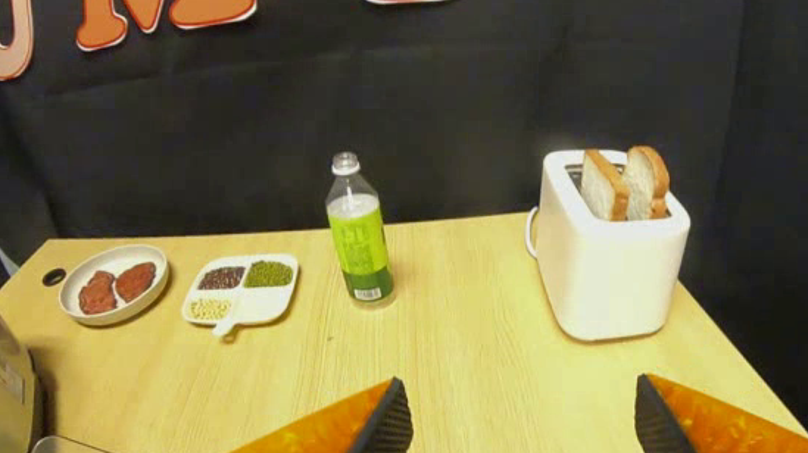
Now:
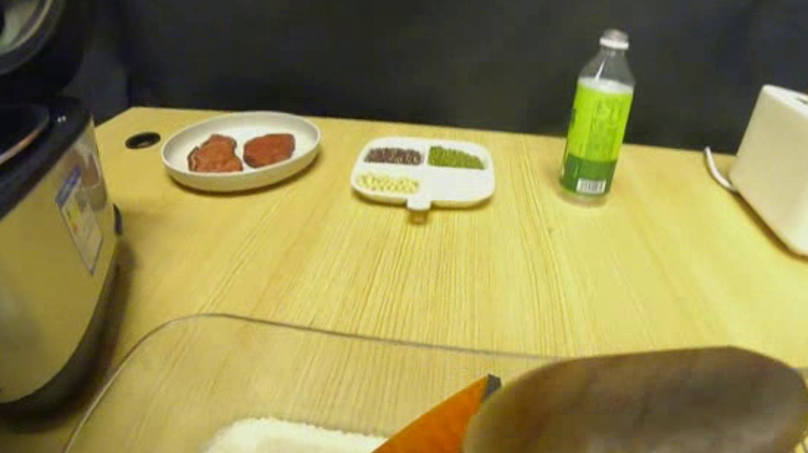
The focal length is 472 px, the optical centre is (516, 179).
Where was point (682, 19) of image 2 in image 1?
[479, 84]
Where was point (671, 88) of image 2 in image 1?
[480, 158]
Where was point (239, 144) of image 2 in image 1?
[114, 279]
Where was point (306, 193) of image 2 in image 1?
[158, 320]
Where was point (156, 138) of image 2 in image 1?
[62, 275]
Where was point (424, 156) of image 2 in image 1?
[244, 275]
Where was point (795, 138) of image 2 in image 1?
[558, 224]
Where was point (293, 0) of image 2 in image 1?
[136, 132]
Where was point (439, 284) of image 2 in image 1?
[232, 402]
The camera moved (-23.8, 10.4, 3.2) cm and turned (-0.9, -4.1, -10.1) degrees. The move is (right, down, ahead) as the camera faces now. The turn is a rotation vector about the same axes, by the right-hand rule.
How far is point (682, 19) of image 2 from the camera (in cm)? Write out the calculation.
Same point in image 1: (479, 84)
Lens distortion: too large to triangulate
Estimated depth ≈ 66.4 cm
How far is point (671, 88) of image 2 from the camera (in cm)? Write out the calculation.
Same point in image 1: (480, 158)
Lens distortion: too large to triangulate
Estimated depth ≈ 72.2 cm
